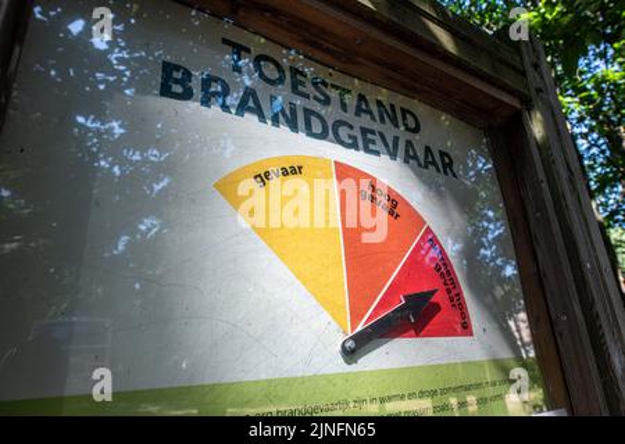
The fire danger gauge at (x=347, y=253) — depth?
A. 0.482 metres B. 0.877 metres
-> B. 0.877 metres
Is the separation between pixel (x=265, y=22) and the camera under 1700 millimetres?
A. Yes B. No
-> A. Yes
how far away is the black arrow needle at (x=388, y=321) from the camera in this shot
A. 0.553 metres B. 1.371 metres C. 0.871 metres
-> C. 0.871 metres
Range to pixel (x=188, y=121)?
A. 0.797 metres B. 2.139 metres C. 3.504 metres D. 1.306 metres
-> A. 0.797 metres
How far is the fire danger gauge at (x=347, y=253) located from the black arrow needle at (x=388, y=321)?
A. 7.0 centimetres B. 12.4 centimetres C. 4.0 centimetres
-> B. 12.4 centimetres
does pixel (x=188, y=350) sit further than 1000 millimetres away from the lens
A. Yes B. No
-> B. No
